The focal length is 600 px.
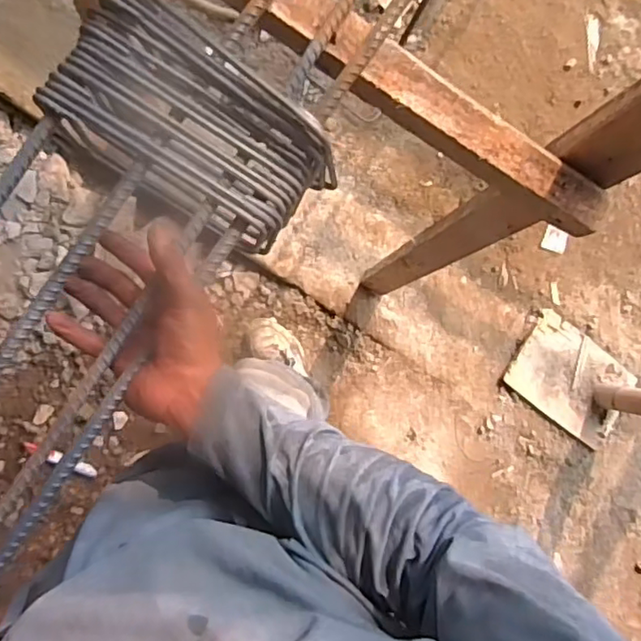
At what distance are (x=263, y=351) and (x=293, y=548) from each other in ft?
3.01

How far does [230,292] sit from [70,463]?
0.92 m

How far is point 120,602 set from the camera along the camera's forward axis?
36.3cm

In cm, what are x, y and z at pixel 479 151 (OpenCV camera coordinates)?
(14.1, -15.0, 53.3)

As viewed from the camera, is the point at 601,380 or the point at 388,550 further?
the point at 601,380

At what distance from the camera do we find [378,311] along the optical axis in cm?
139.6

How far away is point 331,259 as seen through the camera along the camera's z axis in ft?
4.53

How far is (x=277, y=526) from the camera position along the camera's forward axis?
0.43 meters

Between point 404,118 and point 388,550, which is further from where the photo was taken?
point 404,118

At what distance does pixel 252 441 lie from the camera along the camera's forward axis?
435mm

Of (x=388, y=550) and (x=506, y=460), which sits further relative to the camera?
(x=506, y=460)

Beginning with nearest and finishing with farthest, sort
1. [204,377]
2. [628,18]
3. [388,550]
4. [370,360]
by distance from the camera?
[388,550], [204,377], [370,360], [628,18]

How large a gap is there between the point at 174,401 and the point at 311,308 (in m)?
0.94

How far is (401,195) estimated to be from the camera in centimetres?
142.1

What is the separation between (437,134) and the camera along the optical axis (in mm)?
542

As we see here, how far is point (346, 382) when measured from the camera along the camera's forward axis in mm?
1412

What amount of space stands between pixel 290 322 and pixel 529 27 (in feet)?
3.11

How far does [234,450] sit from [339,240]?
3.266ft

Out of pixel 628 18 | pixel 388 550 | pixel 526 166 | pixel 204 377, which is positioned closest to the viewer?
pixel 388 550

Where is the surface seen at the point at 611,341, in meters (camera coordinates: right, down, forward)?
(0.725, 0.051, 1.508)

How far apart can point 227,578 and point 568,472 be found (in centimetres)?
129.6

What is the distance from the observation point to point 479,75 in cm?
146.3

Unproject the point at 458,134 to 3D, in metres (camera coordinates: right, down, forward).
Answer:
(0.121, -0.165, 0.530)
